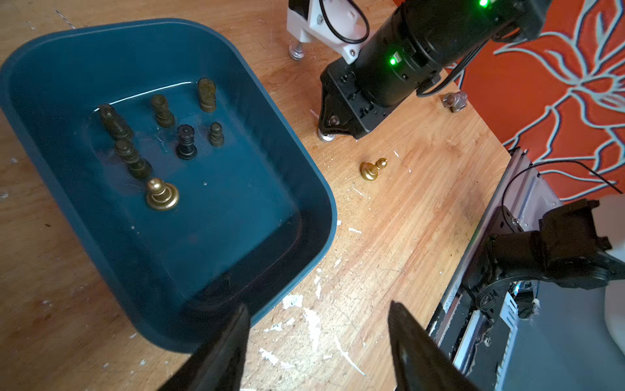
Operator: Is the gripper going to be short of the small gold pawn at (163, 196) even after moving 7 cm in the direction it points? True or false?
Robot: True
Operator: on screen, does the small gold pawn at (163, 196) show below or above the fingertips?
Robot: Above
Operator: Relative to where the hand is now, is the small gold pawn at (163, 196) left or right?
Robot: Left
